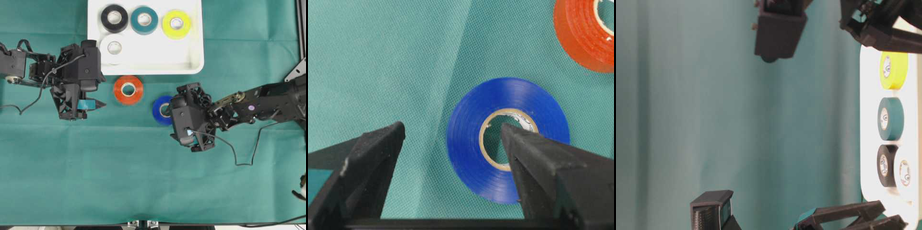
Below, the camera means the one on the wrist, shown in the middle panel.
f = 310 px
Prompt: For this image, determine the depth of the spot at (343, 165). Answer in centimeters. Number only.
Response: 9.2

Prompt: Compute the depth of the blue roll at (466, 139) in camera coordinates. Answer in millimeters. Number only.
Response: 182

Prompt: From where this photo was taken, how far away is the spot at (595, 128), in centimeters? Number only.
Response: 21.0

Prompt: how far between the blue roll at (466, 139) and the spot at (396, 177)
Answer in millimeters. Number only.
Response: 51

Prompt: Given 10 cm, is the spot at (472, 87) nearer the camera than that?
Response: No

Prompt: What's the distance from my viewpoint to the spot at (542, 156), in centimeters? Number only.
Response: 10.3

